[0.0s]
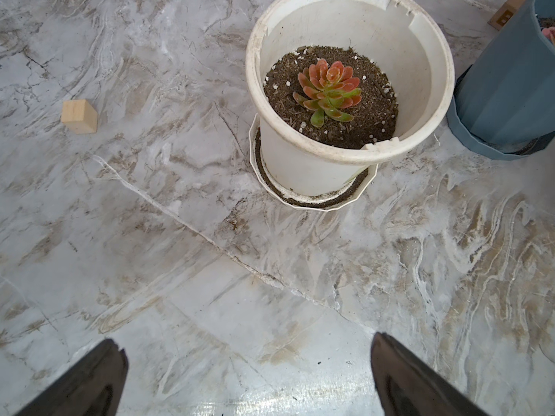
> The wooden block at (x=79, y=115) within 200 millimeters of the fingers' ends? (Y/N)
N
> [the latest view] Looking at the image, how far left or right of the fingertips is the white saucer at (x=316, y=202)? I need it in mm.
right 85 millimeters
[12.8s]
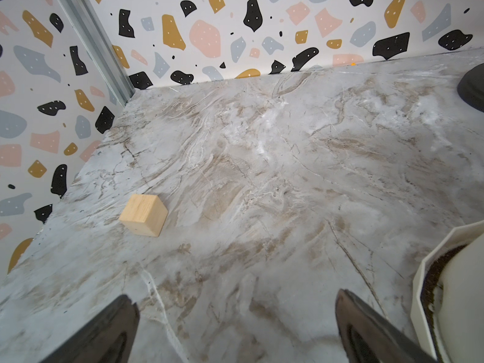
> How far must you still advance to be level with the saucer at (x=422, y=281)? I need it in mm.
about 36 millimeters
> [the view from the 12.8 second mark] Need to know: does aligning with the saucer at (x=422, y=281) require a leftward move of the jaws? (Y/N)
N
